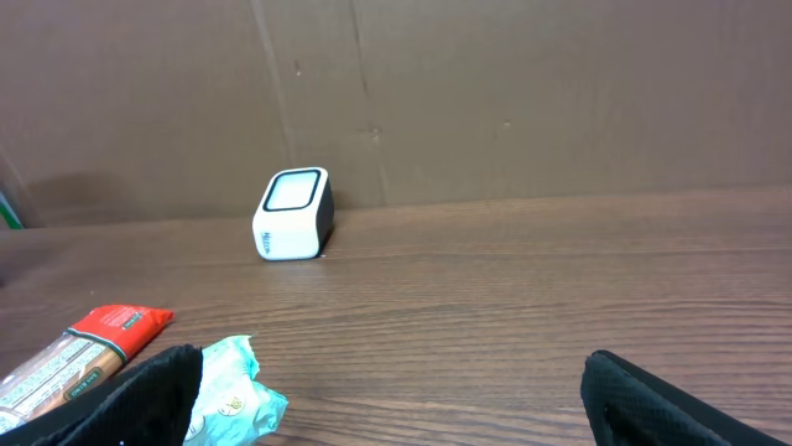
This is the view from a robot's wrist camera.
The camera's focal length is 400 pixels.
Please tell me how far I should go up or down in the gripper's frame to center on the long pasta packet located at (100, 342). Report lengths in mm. Down 191 millimeters
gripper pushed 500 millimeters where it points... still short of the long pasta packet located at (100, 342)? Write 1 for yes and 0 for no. 0
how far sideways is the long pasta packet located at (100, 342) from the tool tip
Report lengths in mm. Left 279 millimeters
